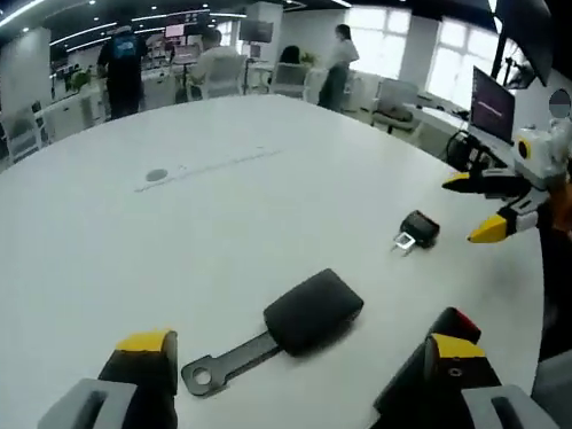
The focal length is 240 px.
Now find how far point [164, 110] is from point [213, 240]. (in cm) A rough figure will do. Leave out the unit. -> 79
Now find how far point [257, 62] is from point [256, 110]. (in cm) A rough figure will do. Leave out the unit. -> 331
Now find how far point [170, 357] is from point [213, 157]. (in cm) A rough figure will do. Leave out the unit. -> 42
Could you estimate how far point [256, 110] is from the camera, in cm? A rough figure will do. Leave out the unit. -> 82
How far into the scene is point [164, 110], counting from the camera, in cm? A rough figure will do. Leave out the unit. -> 80
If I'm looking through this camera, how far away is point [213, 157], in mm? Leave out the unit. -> 451
